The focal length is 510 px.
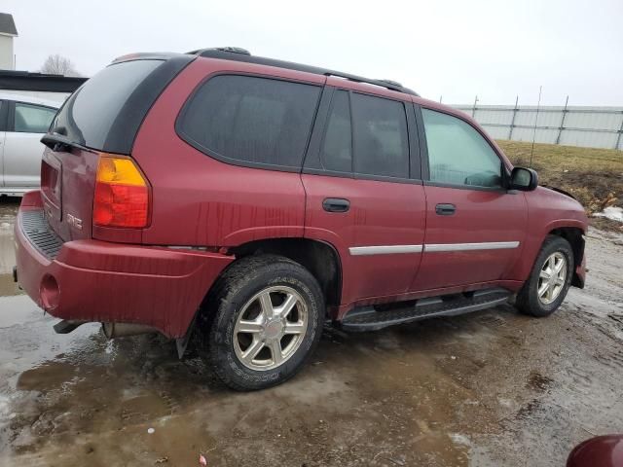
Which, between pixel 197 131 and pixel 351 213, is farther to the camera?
pixel 351 213

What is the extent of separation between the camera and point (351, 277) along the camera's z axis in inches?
125

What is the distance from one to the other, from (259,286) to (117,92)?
1.28 meters

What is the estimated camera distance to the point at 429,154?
361cm

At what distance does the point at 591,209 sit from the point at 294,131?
34.7 ft

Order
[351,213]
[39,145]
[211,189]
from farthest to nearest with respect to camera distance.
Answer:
[39,145] > [351,213] > [211,189]

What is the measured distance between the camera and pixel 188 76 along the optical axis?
102 inches

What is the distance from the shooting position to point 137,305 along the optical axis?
97.8 inches

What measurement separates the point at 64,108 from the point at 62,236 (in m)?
1.03

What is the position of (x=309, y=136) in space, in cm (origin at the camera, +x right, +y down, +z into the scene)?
(-1, -57, 297)

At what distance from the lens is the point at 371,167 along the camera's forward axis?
3.25 m

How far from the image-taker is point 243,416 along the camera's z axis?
2.68 m

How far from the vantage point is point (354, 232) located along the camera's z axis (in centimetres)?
309

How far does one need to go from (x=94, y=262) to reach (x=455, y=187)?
2.52 metres

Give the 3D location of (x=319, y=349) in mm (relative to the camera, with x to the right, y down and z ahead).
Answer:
(59, 831, 3619)

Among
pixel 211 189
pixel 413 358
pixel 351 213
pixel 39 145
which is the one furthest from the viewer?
pixel 39 145

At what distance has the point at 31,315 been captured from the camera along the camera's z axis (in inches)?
150

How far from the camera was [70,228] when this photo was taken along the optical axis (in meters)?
2.63

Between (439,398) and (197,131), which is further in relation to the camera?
(439,398)

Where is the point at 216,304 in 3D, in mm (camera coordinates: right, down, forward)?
(-505, 376, 2695)

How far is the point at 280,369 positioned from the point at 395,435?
0.75 m

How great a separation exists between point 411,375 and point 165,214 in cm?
194
